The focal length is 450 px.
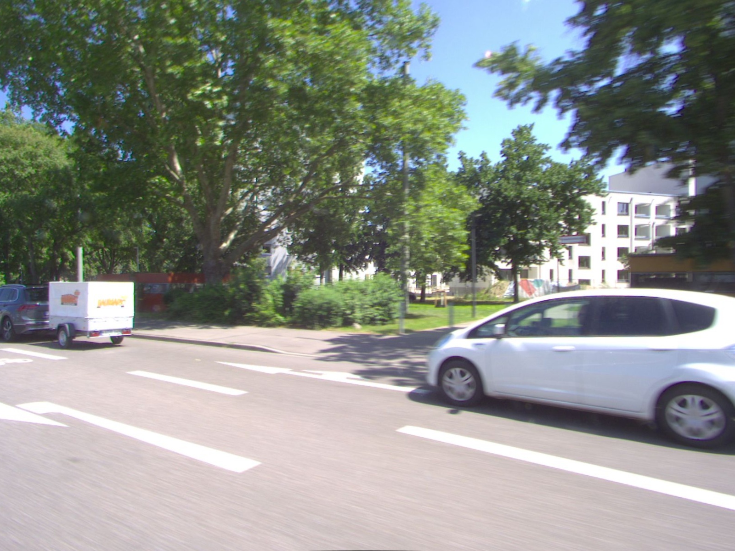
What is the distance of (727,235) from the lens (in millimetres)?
10228

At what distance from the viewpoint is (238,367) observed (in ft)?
28.5

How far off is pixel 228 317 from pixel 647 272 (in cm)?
1392

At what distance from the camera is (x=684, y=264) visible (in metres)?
12.7

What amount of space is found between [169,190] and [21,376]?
14.4 m

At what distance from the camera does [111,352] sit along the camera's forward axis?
34.9ft

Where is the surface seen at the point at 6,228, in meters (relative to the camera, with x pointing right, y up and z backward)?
(-22.94, 2.84, -28.48)

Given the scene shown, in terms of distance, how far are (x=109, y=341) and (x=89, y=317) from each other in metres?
2.00

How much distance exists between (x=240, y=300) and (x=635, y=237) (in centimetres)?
6048

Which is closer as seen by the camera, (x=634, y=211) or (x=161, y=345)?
(x=161, y=345)

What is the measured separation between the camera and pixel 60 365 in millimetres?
8763

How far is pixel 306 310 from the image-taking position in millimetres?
15217

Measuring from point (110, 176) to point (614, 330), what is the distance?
803 inches

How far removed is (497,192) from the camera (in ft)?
117

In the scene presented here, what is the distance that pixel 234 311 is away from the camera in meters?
16.3

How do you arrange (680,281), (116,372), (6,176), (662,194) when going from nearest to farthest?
(116,372) < (680,281) < (6,176) < (662,194)

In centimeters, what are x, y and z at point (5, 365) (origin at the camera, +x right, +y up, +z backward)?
(-708, -169, -870)

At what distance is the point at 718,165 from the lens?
398 inches

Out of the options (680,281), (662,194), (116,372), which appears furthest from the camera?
(662,194)

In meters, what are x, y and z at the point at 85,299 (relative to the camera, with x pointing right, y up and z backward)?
(-7.13, -0.59, -11.31)

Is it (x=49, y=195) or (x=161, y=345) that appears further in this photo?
(x=49, y=195)

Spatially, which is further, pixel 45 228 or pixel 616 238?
pixel 616 238

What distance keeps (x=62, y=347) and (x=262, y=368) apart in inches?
257
